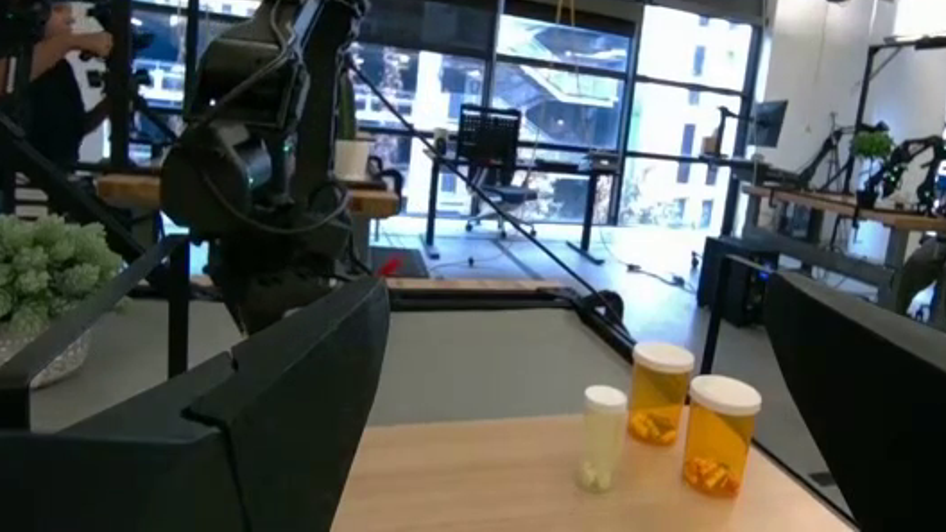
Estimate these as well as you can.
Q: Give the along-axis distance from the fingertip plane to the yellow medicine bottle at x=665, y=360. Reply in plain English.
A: Counting only the direction the gripper points, the yellow medicine bottle at x=665, y=360 is ahead of the jaw tips by 266 millimeters.
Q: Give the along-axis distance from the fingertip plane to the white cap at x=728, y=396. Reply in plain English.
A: Counting only the direction the gripper points, the white cap at x=728, y=396 is ahead of the jaw tips by 223 millimeters.
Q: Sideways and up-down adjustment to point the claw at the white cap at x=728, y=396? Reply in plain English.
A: The lateral and vertical move bringing the gripper in line with the white cap at x=728, y=396 is 116 millimeters to the right and 197 millimeters down.
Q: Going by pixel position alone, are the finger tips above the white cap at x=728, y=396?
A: Yes.
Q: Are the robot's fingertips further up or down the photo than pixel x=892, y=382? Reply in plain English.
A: The robot's fingertips are further up in the photo.
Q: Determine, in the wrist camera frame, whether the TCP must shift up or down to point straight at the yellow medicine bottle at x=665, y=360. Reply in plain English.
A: In my own camera frame, to point at the yellow medicine bottle at x=665, y=360 I have to go down.
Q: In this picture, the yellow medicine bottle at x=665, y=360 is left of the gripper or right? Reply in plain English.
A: With the gripper as reference, the yellow medicine bottle at x=665, y=360 sits to the right.
